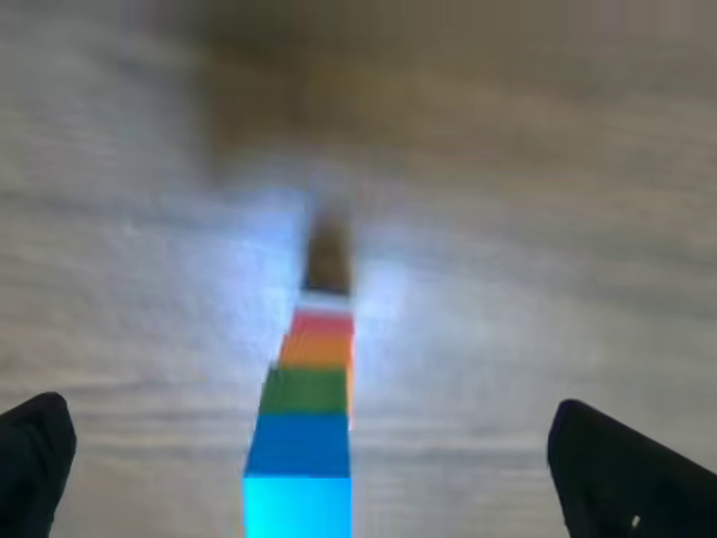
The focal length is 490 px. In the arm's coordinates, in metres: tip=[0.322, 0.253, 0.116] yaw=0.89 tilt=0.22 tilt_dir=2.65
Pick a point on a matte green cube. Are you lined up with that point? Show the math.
Matte green cube: pixel (300, 390)
Where the gripper would land: (324, 261)
Gap right in the image ≈ -0.004 m
Gap up in the image ≈ -0.016 m
Image right, in the arm's axes = (cos(yaw), sin(yaw)) = (cos(0.89), sin(0.89)) = (0.629, 0.777)
Image up, in the arm's axes = (-sin(yaw), cos(yaw)) = (-0.777, 0.629)
Move = gap right · image right + gap up · image up = -0.004 · (0.629, 0.777) + (-0.016) · (-0.777, 0.629) = (0.010, -0.013) m
New position = tip + move = (0.322, 0.253) + (0.010, -0.013) = (0.332, 0.240) m
Length of the move = √(0.010² + (-0.013)²) = 0.016 m
Lined up (within 0.02 m)? 0.016 < 0.02, so yes
